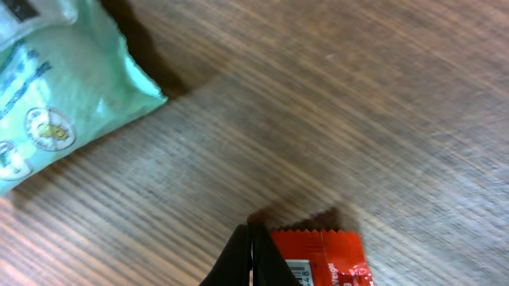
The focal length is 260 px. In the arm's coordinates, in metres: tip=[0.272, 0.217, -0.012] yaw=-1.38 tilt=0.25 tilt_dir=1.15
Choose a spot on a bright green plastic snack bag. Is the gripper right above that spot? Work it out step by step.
Bright green plastic snack bag: pixel (76, 88)
Where the gripper would land: (252, 234)
Error right in the picture ≈ -0.038 m
Error up in the picture ≈ 0.055 m
Picture right, in the arm's axes = (cos(yaw), sin(yaw)) = (cos(-1.38), sin(-1.38)) = (0.190, -0.982)
Picture up, in the arm's axes = (-sin(yaw), cos(yaw)) = (0.982, 0.190)
Move = error right × picture right + error up × picture up = -0.038 × (0.190, -0.982) + 0.055 × (0.982, 0.190) = (0.047, 0.048) m
Goal = tip + move = (0.272, 0.217) + (0.047, 0.048) = (0.319, 0.265) m
Distance to move = √(0.047² + 0.048²) = 0.067 m
Lined up (within 0.02 m)? 0.067 ≥ 0.02, so no
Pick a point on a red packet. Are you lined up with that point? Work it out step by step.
Red packet: pixel (322, 253)
Where the gripper would land: (252, 234)
Error right in the picture ≈ 0.025 m
Error up in the picture ≈ 0.003 m
Picture right, in the arm's axes = (cos(yaw), sin(yaw)) = (cos(-1.38), sin(-1.38)) = (0.190, -0.982)
Picture up, in the arm's axes = (-sin(yaw), cos(yaw)) = (0.982, 0.190)
Move = error right × picture right + error up × picture up = 0.025 × (0.190, -0.982) + 0.003 × (0.982, 0.190) = (0.008, -0.024) m
Goal = tip + move = (0.272, 0.217) + (0.008, -0.024) = (0.280, 0.193) m
Distance to move = √(0.008² + (-0.024)²) = 0.025 m
Lined up (within 0.02 m)? 0.025 ≥ 0.02, so no
